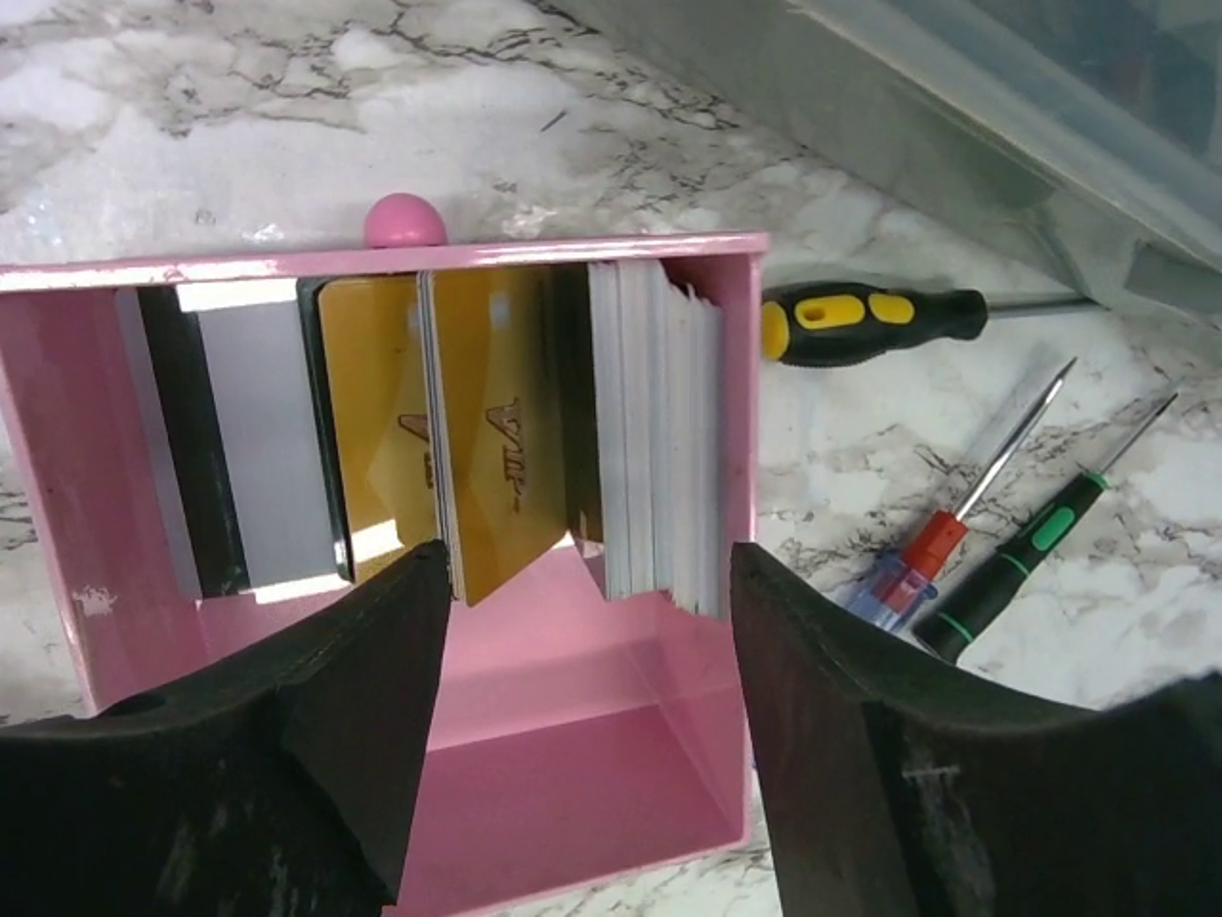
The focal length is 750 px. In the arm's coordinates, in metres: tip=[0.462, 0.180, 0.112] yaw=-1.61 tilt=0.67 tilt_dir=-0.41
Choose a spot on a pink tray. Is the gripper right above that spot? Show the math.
Pink tray: pixel (587, 759)
Going straight down, the gripper lands at: (533, 478)
Offset right in the image ≈ 0.015 m
Offset up in the image ≈ -0.100 m
Image right, in the arm's axes = (cos(yaw), sin(yaw)) = (cos(-1.61), sin(-1.61)) = (-0.039, -0.999)
Image up, in the arm's axes = (-sin(yaw), cos(yaw)) = (0.999, -0.039)
Move = offset right × image right + offset up × image up = 0.015 × (-0.039, -0.999) + (-0.100) × (0.999, -0.039) = (-0.100, -0.011) m
New position = tip + move = (0.462, 0.180) + (-0.100, -0.011) = (0.362, 0.169) m
Length of the move = √((-0.100)² + (-0.011)²) = 0.101 m
Lined up (within 0.02 m)? 0.101 ≥ 0.02, so no
